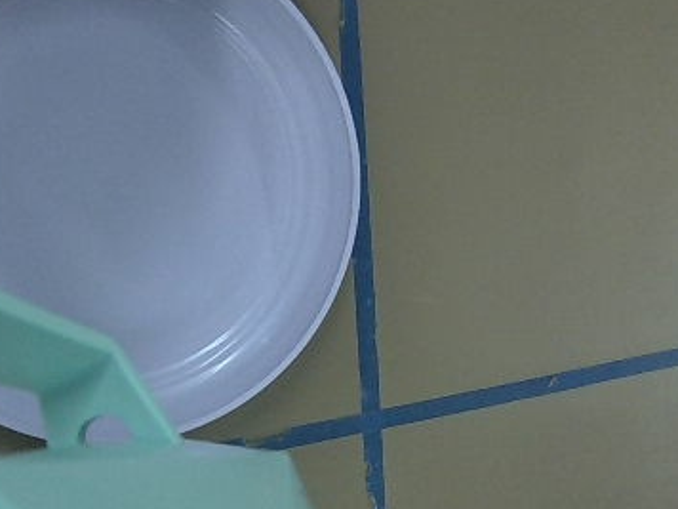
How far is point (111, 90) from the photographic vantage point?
34.7 cm

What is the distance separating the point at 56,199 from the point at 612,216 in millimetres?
270

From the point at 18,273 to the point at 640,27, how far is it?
313mm

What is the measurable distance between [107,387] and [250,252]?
7.02 inches

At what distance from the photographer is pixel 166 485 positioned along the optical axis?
0.440ft

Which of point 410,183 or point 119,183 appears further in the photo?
point 410,183

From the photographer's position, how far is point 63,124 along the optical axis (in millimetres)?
341

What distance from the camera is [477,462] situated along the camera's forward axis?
442mm

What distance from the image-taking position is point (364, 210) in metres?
0.402

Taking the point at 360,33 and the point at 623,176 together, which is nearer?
the point at 360,33

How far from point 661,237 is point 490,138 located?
0.114 meters

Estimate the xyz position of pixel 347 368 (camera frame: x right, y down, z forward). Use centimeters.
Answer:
(0.4, 5.3, 40.8)

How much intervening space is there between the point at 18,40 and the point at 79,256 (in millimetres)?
86

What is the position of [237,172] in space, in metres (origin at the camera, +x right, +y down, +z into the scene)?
(-0.043, -0.034, 0.371)

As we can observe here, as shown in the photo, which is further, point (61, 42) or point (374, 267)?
point (374, 267)

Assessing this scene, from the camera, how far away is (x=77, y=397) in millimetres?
197

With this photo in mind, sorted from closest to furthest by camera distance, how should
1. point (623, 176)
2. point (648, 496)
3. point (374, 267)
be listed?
point (374, 267) → point (623, 176) → point (648, 496)

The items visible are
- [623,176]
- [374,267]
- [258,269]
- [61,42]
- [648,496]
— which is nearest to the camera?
[61,42]

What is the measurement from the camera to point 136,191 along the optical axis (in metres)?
0.355

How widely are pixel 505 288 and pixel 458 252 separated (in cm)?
3.3

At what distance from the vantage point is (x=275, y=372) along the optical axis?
0.368 m

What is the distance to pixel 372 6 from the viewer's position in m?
0.391

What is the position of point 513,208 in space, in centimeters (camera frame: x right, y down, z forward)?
(8.2, -2.1, 43.2)
